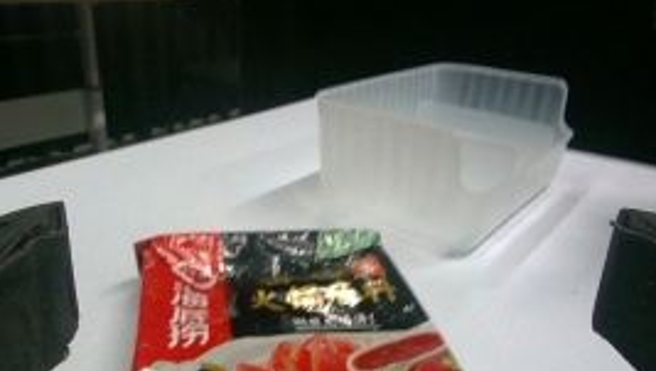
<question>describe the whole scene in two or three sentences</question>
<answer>A white tabletop holds a red and black food packet in the foreground and an empty frosted plastic bin behind it. Dark gripper fingers show at the left and right edges. The background is mostly dark, and the image is slightly blurry.</answer>
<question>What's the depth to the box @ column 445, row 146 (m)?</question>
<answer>approx. 0.35m</answer>
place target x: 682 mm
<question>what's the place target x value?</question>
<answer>The place target x is 682 mm.</answer>
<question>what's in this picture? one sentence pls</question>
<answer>A red and black food packet with Chinese text lies on a white table in front of an empty translucent plastic bin, with dark gripper fingers at the left and right edges.</answer>
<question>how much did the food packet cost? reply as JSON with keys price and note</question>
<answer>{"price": null, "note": "can't tell the price from the photo"}</answer>
